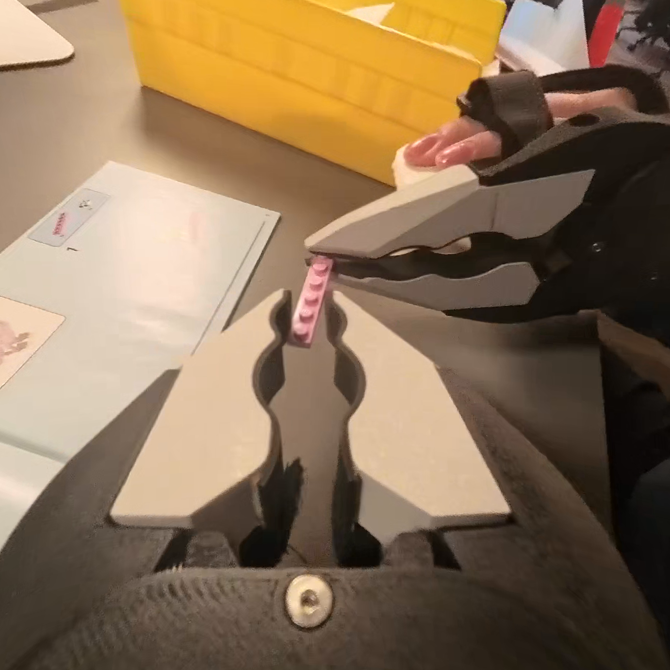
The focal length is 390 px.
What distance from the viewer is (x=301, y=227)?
273mm

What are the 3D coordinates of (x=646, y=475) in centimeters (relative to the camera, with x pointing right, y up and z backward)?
(20.6, -9.3, -27.3)

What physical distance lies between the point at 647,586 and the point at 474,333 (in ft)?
0.517

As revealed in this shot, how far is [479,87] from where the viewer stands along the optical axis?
0.505 feet

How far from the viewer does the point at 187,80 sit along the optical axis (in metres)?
0.322

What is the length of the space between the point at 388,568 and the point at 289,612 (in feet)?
0.051

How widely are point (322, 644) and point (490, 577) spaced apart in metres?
0.026

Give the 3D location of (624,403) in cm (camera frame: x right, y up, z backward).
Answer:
(24.3, -5.8, -34.5)

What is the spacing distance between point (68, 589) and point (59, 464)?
113mm

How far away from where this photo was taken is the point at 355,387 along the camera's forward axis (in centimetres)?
9.8

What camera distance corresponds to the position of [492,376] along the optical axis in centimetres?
23.3

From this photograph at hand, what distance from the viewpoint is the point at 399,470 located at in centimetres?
7.2

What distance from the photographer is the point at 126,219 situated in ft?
0.776

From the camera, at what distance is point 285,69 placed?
11.46 inches

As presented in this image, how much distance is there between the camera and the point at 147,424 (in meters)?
0.078

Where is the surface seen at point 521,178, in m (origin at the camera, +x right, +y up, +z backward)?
(0.062, 0.053, -0.136)

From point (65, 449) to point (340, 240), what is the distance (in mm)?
138
